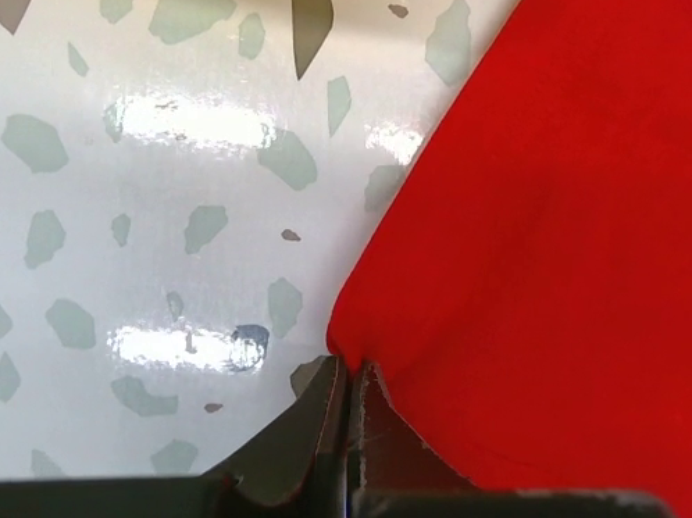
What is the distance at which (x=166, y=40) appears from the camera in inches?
5.75

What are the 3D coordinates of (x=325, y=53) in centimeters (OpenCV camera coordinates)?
(-0.5, -5.5, 14.6)

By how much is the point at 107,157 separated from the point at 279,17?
0.194 ft

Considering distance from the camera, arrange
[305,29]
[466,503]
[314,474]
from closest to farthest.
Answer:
1. [466,503]
2. [314,474]
3. [305,29]

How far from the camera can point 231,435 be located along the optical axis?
16.0cm

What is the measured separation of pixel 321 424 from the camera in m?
0.095

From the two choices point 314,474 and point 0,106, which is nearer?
point 314,474

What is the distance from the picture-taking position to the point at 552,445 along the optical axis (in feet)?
0.513

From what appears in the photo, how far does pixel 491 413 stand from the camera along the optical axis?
155mm

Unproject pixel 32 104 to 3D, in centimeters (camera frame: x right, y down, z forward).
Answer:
(-8.2, -4.0, 14.8)

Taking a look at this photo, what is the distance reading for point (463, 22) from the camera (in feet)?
0.476

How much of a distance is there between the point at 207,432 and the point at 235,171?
7.6cm

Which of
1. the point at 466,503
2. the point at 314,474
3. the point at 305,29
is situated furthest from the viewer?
the point at 305,29

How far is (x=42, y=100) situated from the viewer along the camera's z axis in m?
0.148

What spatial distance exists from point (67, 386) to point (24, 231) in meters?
0.045

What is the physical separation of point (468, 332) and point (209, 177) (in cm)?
8.4

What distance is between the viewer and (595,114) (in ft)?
0.475

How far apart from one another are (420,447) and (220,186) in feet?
0.312

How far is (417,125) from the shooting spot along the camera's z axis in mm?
149

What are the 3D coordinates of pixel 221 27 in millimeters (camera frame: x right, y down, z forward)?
(-32, -61, 146)

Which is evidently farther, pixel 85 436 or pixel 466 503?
pixel 85 436

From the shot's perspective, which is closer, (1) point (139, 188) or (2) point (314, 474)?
(2) point (314, 474)

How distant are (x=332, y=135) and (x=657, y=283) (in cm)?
10.2
